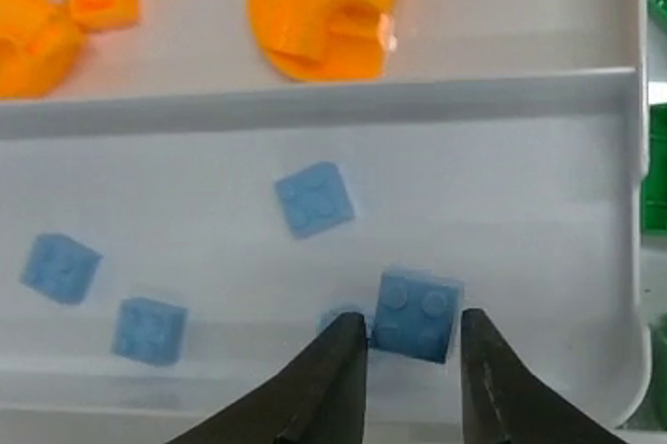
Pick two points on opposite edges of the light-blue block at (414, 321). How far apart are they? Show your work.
Real span ≈ 1.8 cm
Edge pixels: (407, 357), (424, 273)
Apparent span = sqrt((424 - 407)^2 + (357 - 273)^2) = 86 px
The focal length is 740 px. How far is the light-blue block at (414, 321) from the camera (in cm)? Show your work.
Depth = focal length * real span / apparent span = 740 * 1.8 / 86 = 15.5 cm
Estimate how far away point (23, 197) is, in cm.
22.7
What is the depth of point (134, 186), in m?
0.219
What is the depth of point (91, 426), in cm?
22.6
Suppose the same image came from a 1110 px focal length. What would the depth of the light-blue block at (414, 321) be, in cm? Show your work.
Depth = focal length * real span / apparent span = 1110 * 1.8 / 86 = 23.2 cm
